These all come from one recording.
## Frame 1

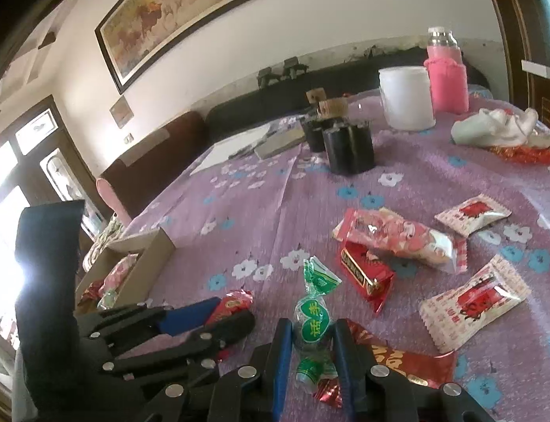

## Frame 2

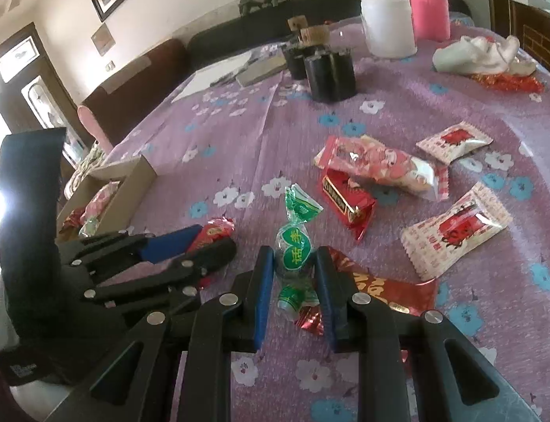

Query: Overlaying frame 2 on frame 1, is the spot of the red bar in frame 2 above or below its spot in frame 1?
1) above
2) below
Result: 1
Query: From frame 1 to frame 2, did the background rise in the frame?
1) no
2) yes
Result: 2
